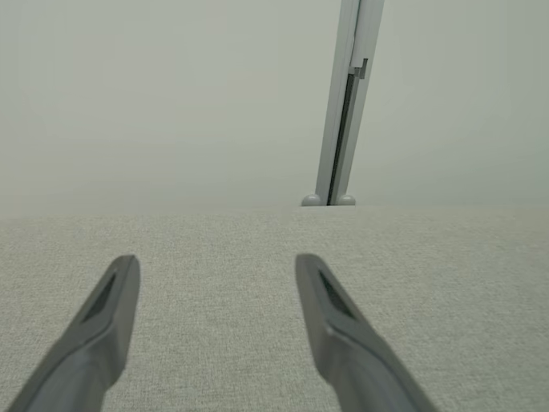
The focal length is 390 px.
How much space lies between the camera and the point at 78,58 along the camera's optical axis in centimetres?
66.3

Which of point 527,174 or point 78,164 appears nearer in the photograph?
point 78,164

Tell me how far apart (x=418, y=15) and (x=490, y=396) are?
67.2cm

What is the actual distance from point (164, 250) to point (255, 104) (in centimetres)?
44.9

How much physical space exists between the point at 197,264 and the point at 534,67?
2.579 ft

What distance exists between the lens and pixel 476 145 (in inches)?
33.72

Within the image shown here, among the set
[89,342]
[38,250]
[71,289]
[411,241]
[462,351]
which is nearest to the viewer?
[89,342]

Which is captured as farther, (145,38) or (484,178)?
(484,178)

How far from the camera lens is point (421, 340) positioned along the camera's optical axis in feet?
0.938

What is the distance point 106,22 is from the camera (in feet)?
2.133

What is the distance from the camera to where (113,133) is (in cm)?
72.6

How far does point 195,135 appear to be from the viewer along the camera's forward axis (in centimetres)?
75.7

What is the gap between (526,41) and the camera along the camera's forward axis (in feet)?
2.555

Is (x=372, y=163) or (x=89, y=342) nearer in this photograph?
(x=89, y=342)

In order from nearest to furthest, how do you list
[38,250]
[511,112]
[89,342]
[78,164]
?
[89,342], [38,250], [78,164], [511,112]

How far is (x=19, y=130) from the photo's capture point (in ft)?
2.273

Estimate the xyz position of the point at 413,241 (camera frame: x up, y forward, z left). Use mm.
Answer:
(-38, 421, -144)

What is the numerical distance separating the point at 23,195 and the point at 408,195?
2.660 ft

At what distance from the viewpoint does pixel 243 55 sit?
71.2 cm

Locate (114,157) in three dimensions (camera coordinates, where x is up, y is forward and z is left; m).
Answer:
(0.096, 0.746, 0.314)

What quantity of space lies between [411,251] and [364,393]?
0.353 meters

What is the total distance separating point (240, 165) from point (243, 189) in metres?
0.054

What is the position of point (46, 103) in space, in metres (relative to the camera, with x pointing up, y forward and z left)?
(0.189, 0.683, 0.417)
